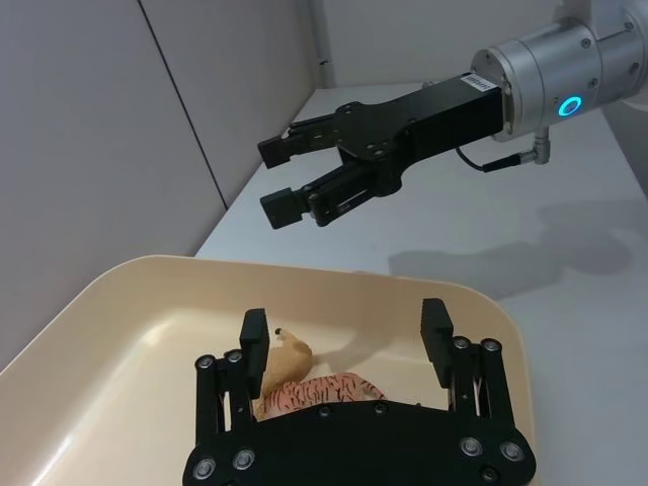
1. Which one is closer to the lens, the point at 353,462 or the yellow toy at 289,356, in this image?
point at 353,462
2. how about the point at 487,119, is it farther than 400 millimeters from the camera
no
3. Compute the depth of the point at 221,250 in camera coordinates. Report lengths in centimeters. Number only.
49.6
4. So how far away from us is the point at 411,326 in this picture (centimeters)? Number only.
32.1
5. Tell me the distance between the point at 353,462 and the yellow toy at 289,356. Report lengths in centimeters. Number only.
21.3
